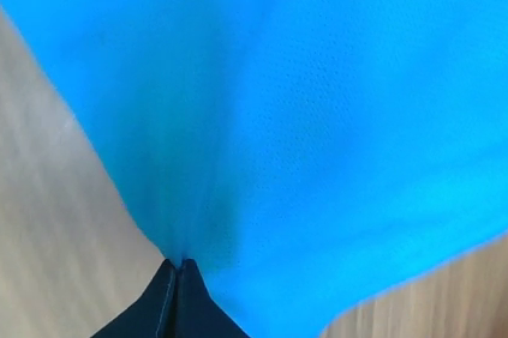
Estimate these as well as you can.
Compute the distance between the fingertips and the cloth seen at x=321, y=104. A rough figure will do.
68mm.
